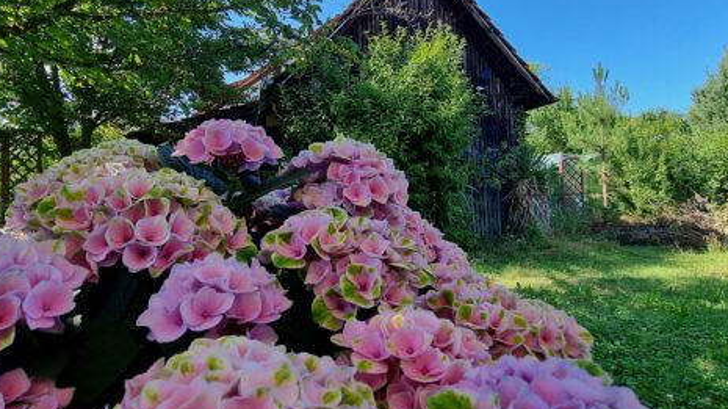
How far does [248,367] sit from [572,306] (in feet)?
16.2

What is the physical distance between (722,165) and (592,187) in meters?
2.85

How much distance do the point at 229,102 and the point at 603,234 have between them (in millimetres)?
7782

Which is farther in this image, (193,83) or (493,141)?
(493,141)

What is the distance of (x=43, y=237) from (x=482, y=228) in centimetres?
871

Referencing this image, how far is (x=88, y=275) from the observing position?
79cm

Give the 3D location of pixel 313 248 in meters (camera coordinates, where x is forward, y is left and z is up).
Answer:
(0.85, 0.08, -0.07)

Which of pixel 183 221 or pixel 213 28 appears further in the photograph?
pixel 213 28

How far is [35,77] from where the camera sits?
618cm

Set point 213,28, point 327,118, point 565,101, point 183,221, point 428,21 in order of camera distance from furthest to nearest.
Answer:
point 565,101 > point 428,21 > point 327,118 > point 213,28 > point 183,221

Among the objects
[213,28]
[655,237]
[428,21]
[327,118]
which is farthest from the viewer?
[655,237]

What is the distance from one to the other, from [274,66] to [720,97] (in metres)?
25.5

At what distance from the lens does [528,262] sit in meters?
7.61

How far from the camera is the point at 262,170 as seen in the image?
4.50 feet

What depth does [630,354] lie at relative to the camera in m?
3.61

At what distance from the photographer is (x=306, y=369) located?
0.56 m

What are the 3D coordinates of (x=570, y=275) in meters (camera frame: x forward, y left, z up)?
(6.75, -2.57, -0.87)

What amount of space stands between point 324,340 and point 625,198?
13.1m

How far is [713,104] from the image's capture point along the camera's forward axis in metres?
24.5

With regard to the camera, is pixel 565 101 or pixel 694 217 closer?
pixel 694 217

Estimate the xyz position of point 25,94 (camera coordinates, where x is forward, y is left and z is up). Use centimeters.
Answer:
(682, 466, 151)

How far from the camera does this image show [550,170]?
11.4 metres

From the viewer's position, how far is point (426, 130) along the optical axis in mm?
7008
